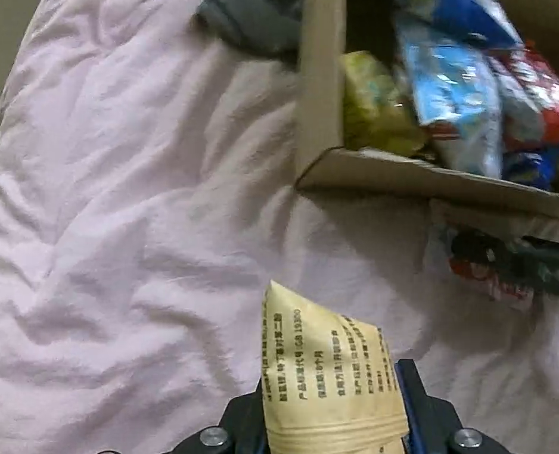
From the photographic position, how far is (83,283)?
0.180 m

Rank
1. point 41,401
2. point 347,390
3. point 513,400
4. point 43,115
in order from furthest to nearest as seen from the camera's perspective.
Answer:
1. point 43,115
2. point 513,400
3. point 41,401
4. point 347,390

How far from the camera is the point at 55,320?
17.0 centimetres

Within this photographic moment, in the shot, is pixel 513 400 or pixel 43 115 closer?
pixel 513 400

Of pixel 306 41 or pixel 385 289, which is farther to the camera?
pixel 306 41

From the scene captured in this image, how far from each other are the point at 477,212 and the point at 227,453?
248 mm

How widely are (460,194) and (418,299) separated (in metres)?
0.072

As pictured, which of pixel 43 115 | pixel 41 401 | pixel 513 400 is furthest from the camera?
pixel 43 115

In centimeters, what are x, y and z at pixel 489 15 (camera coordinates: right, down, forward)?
(12.4, -14.1, 17.7)

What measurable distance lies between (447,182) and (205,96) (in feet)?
0.590

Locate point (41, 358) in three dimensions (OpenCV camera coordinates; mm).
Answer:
(-133, 64, 160)

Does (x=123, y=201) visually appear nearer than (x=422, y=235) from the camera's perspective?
Yes

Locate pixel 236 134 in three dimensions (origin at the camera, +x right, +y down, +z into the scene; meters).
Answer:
(-0.031, -0.065, 0.252)

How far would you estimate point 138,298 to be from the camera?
0.622ft

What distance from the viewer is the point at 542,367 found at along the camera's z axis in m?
0.203

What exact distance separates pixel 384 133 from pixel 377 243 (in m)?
0.070

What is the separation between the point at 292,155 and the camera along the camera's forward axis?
24.6 centimetres

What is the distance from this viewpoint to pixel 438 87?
185 millimetres

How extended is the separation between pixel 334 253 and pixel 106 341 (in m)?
0.142

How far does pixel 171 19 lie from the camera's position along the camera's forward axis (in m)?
0.291

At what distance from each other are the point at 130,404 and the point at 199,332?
2.20 inches

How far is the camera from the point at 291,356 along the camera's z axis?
0.076 meters

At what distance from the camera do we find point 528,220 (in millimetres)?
258
